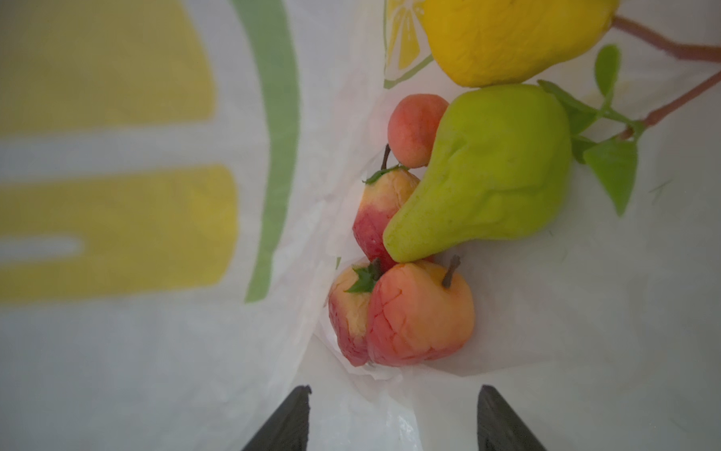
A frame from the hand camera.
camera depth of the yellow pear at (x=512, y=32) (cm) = 9
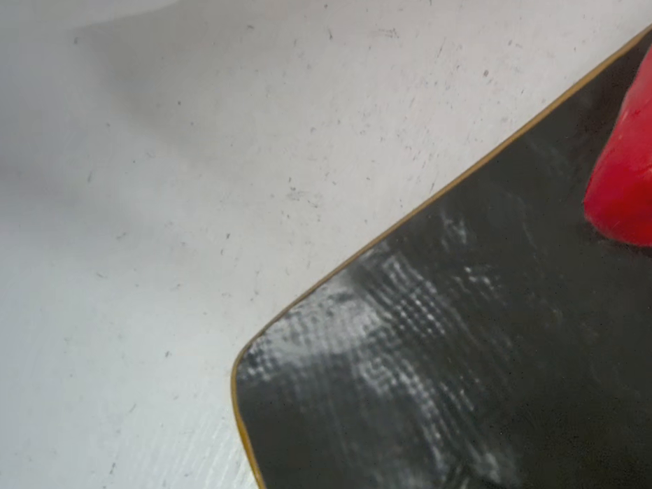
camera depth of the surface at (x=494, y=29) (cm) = 16
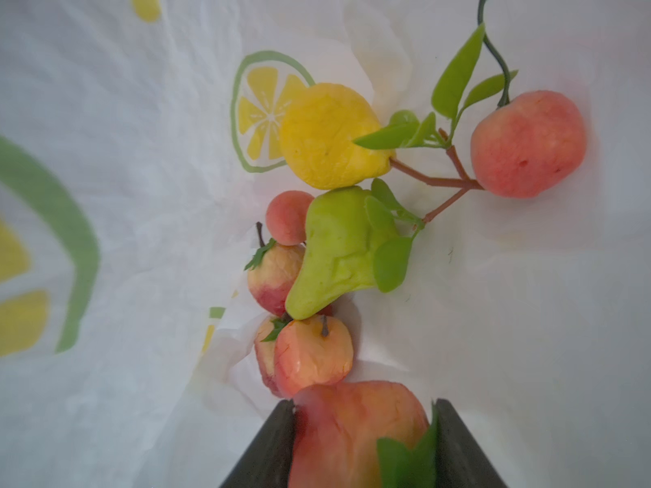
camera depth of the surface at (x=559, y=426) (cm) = 10
